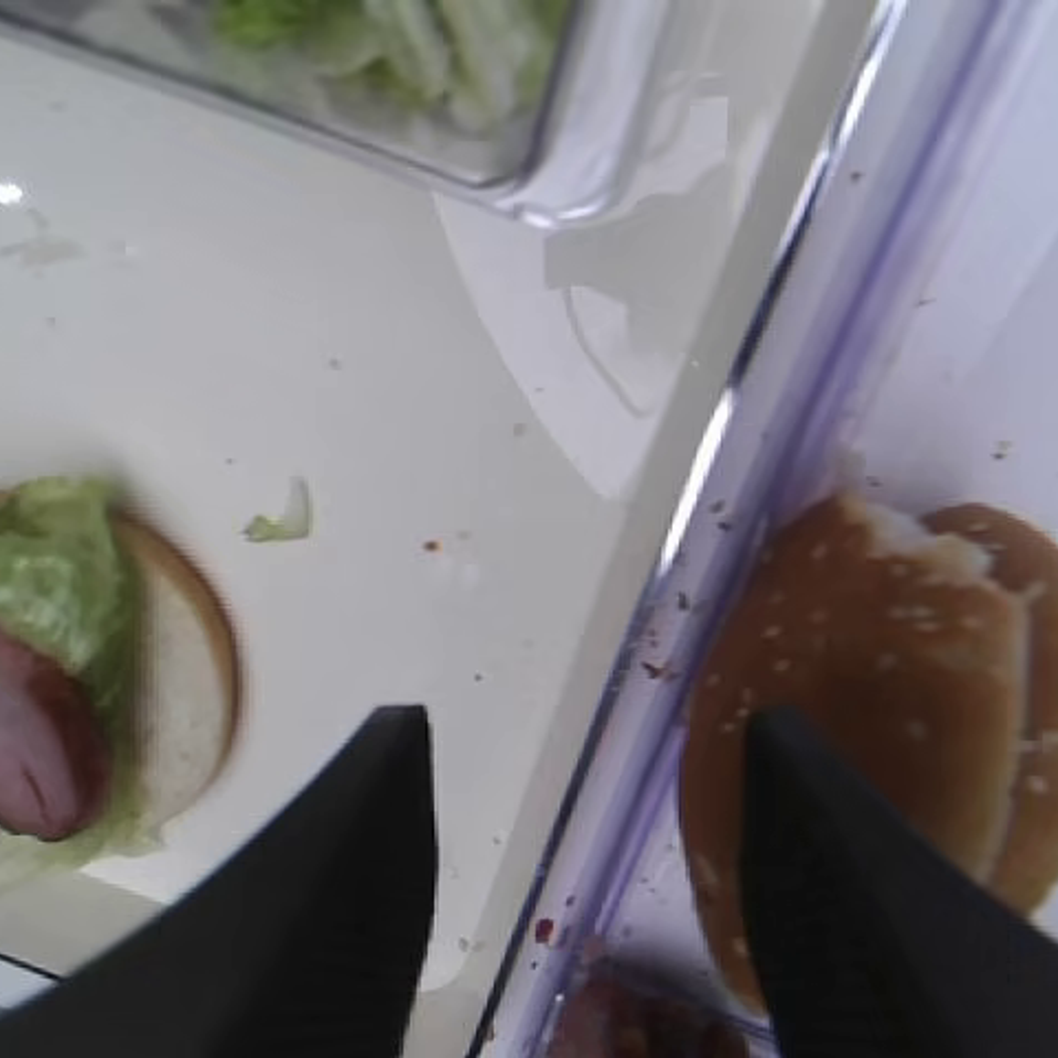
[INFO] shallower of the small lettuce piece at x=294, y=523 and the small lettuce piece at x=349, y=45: the small lettuce piece at x=349, y=45
